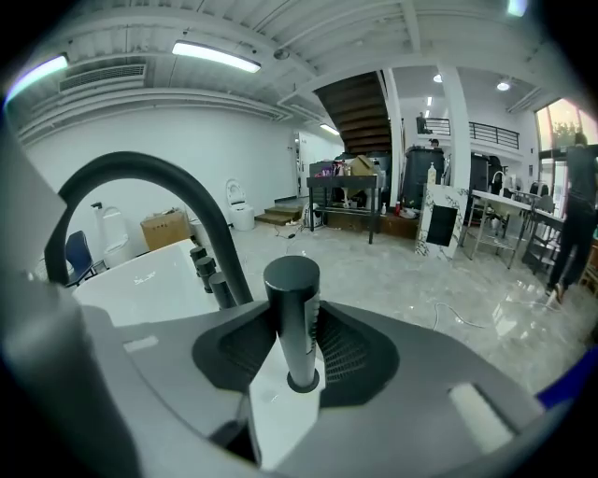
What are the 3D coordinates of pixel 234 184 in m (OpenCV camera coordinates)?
(-1.334, -1.063, 2.739)

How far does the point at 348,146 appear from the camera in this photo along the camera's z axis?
3.54 m

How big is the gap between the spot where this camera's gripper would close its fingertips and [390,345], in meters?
0.08

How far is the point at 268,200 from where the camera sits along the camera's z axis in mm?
3621

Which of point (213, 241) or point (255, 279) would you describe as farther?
point (255, 279)

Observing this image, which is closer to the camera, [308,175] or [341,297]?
[341,297]

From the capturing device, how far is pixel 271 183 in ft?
11.74

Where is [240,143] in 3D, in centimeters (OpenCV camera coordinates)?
(-128.1, -203.5, 268.9)

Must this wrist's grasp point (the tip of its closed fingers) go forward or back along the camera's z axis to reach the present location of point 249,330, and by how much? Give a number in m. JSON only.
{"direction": "back", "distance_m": 0.044}

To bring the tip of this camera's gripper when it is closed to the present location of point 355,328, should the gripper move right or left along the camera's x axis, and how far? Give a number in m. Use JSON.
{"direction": "right", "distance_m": 0.036}

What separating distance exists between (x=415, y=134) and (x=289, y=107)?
2877 mm

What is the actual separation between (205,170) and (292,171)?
2.53m

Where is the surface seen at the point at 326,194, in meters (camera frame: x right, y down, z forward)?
(0.511, -0.725, 2.466)

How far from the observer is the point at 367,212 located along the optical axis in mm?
1938

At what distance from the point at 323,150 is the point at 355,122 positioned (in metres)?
2.30

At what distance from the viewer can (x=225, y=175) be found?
2.62m

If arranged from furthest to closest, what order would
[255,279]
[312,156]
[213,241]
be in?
[312,156] > [255,279] > [213,241]

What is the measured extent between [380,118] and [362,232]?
2723mm

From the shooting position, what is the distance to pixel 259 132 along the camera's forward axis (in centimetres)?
294.3

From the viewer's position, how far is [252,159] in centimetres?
301.0

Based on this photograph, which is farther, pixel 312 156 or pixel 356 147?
pixel 312 156

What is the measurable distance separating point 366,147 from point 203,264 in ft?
14.65

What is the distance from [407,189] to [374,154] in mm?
1328

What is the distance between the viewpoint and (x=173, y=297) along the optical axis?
1.001 feet

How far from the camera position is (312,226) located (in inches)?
90.21

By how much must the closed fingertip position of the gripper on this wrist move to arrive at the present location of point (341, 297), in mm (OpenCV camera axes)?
(338, 428, 895)

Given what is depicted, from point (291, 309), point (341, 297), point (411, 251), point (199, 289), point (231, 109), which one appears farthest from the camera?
point (231, 109)
